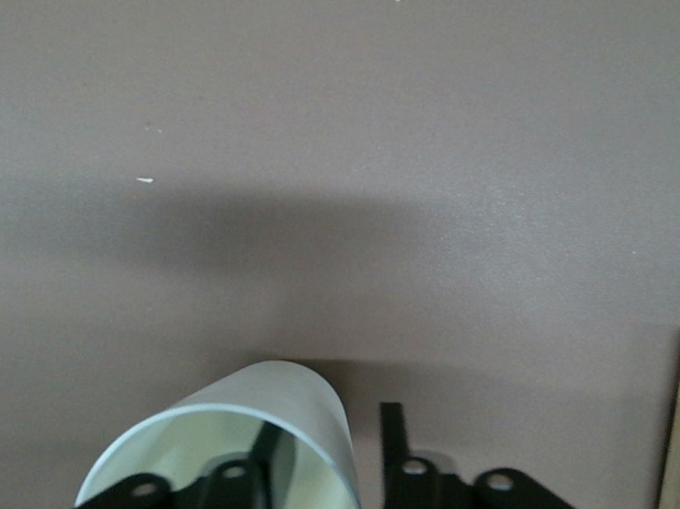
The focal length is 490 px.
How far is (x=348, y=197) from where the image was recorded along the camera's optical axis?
200mm

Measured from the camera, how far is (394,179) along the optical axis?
0.651 ft

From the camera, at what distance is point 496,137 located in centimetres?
19.5

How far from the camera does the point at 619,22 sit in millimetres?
190

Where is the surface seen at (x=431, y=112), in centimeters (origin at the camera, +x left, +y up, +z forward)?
(-3.7, 5.8, 19.6)

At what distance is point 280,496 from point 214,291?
93 mm

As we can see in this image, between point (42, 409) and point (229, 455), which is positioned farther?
point (42, 409)

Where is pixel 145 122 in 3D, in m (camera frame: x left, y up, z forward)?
(0.079, 0.054, 0.205)

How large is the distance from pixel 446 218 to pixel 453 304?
0.04 meters

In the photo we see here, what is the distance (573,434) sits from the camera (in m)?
0.20

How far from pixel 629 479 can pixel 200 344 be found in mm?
187

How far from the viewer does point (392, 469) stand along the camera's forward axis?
118 mm

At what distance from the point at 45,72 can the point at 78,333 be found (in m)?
0.11

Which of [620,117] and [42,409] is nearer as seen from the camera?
[620,117]

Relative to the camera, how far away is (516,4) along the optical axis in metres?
0.19

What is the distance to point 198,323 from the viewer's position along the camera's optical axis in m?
0.21

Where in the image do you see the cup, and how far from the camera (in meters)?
[301, 408], 0.144 meters
